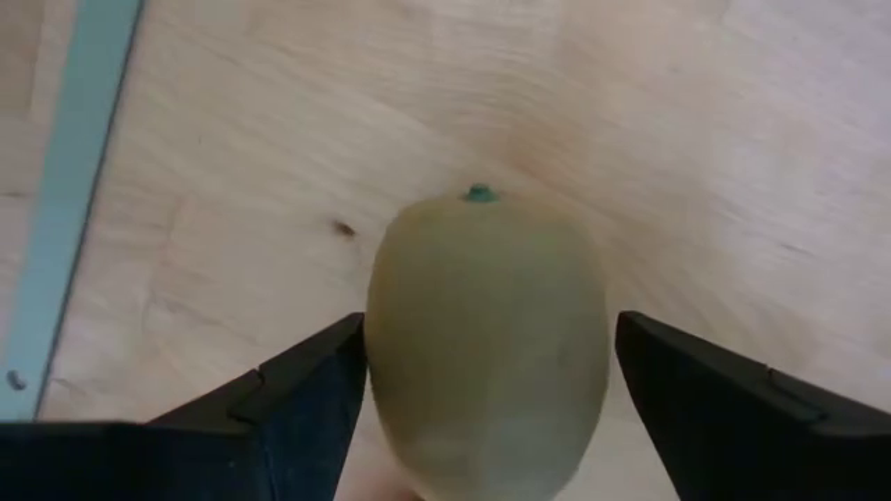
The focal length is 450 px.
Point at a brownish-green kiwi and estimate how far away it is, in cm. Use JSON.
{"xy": [487, 338], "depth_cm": 8.6}
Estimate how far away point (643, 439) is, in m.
0.130
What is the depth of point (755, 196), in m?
0.107
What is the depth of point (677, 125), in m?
0.105
